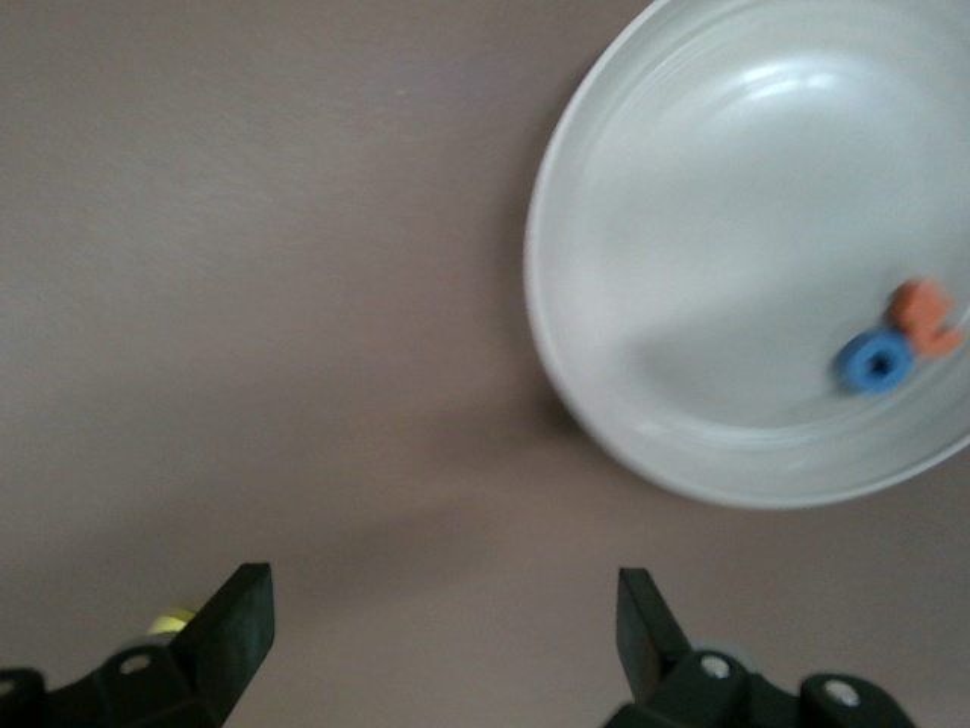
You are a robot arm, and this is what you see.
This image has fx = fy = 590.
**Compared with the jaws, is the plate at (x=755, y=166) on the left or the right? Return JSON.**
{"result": "right"}

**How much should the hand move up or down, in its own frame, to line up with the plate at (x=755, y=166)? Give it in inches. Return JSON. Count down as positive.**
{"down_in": -5.0}

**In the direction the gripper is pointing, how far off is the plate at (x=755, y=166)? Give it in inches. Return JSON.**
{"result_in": 2.5}

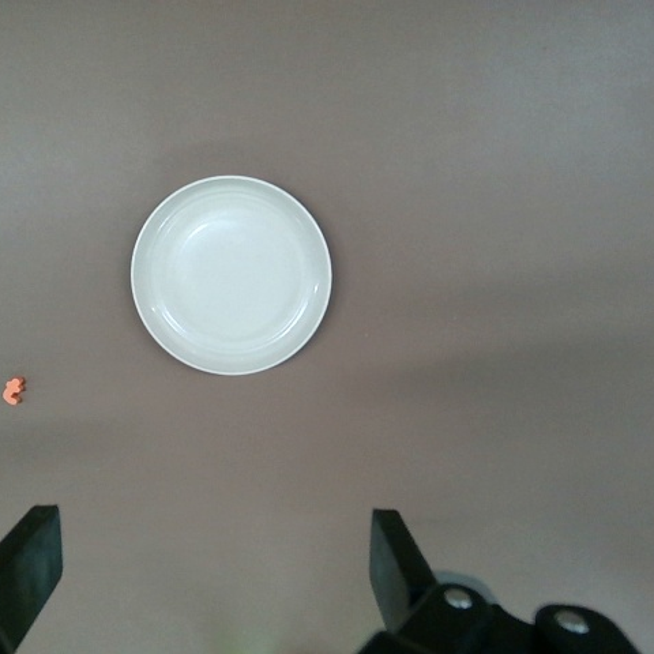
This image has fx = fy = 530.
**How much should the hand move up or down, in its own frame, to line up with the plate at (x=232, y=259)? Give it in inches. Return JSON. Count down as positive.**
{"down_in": -3.4}

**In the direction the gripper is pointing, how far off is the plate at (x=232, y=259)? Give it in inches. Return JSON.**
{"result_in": 15.1}

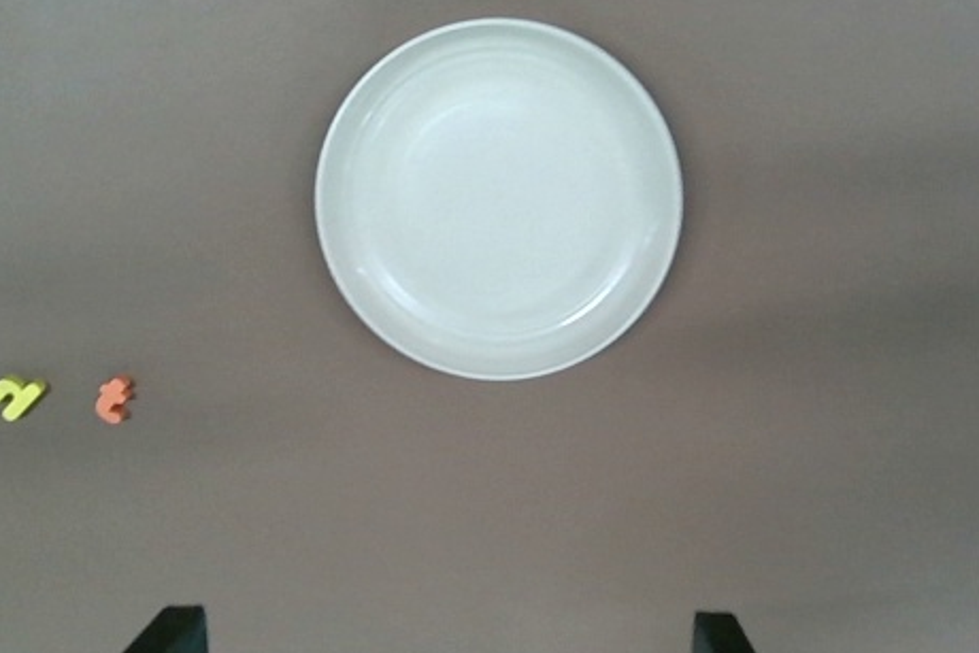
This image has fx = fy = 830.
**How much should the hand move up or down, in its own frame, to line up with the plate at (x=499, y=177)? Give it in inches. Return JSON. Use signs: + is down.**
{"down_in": -4.3}

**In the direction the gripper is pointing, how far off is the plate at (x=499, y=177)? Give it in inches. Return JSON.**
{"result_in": 12.3}

